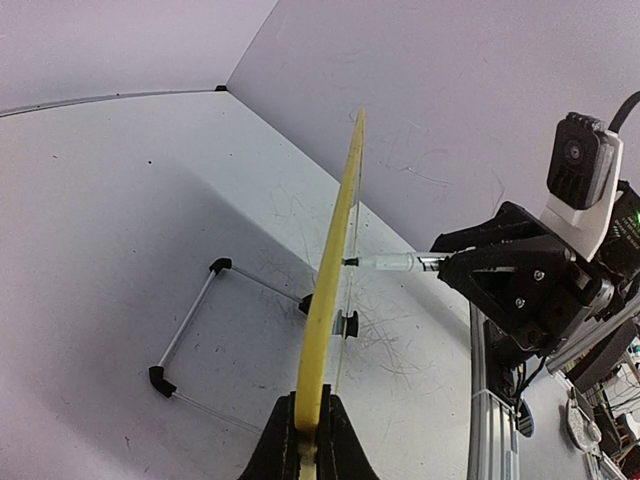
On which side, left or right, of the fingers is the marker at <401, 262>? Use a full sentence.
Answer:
The lateral correction needed for the marker at <401, 262> is to the right.
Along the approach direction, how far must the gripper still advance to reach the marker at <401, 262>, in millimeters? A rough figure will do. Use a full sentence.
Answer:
The forward offset of the marker at <401, 262> from the gripper's fingertips along the gripper's axis is 79mm.
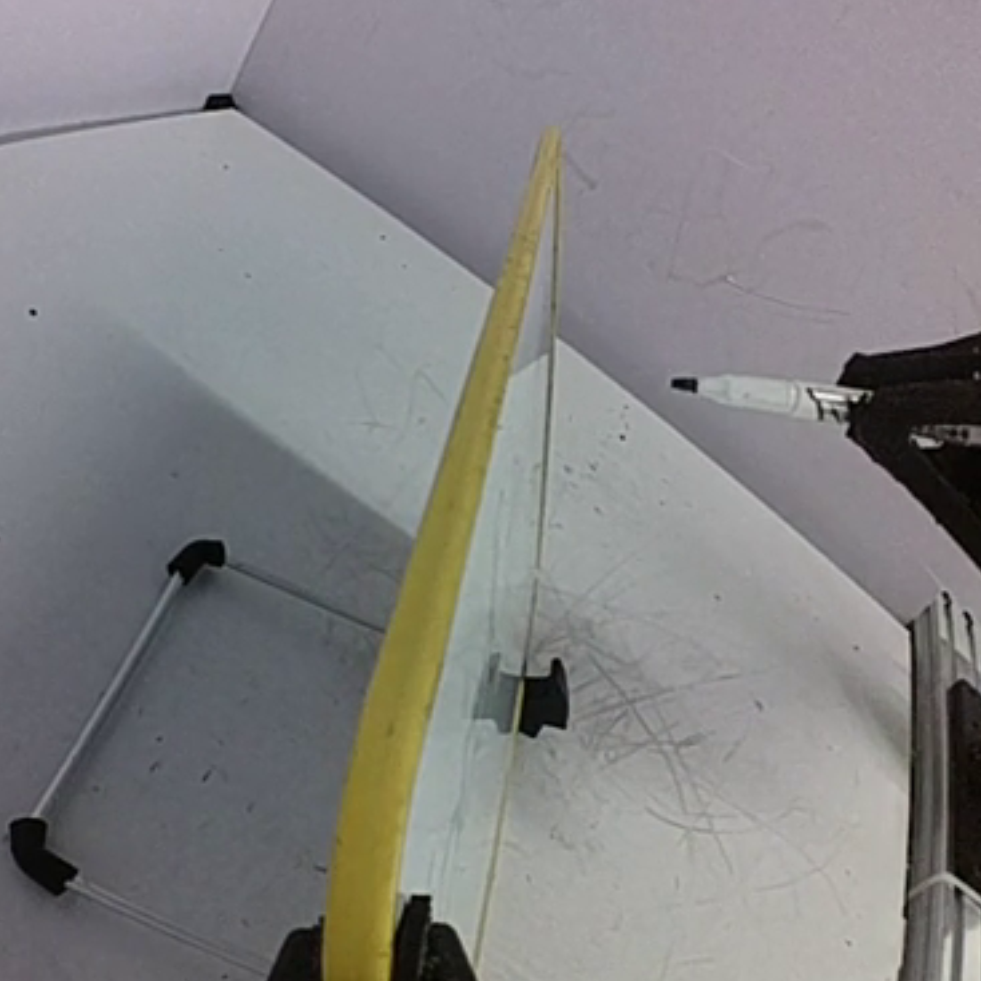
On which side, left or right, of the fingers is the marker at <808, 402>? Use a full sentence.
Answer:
The lateral correction needed for the marker at <808, 402> is to the right.
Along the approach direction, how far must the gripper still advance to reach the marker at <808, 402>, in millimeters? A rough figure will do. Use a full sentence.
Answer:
The forward offset of the marker at <808, 402> from the gripper's fingertips along the gripper's axis is 152mm.
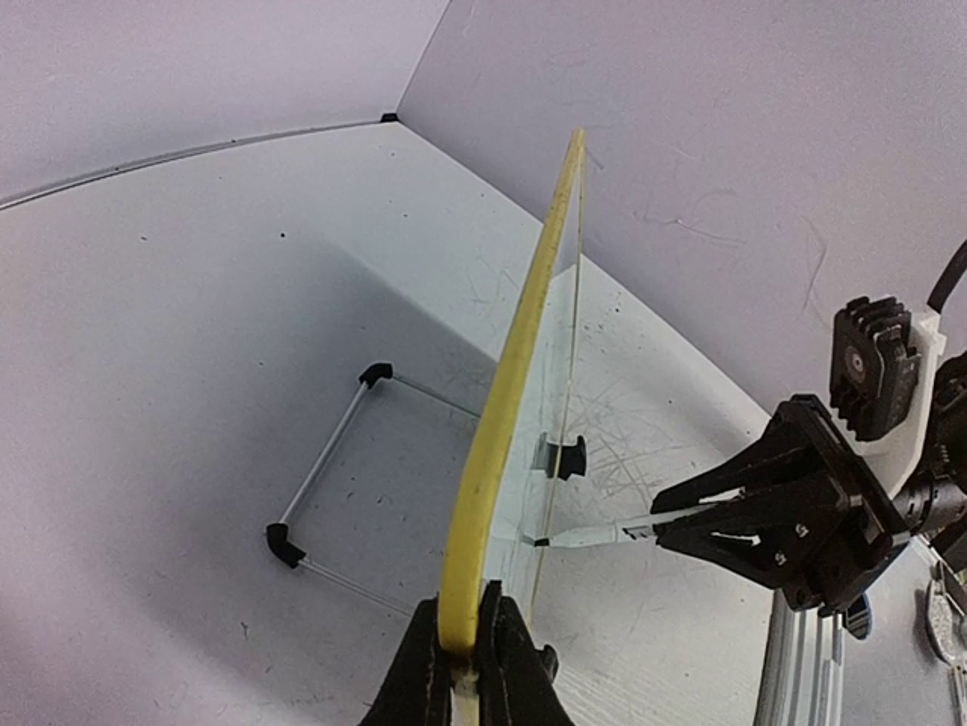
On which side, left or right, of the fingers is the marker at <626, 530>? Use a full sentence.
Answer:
The lateral correction needed for the marker at <626, 530> is to the right.
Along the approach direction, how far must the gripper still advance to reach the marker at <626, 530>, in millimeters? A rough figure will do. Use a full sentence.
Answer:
The forward offset of the marker at <626, 530> from the gripper's fingertips along the gripper's axis is 89mm.
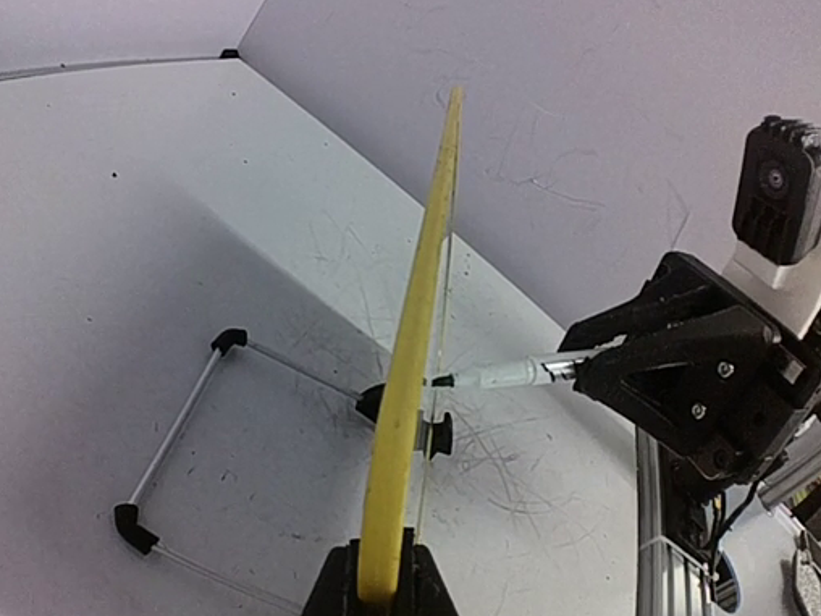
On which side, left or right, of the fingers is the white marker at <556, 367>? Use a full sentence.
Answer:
The lateral correction needed for the white marker at <556, 367> is to the right.
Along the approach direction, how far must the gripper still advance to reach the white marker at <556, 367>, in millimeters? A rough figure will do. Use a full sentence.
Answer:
The forward offset of the white marker at <556, 367> from the gripper's fingertips along the gripper's axis is 86mm.
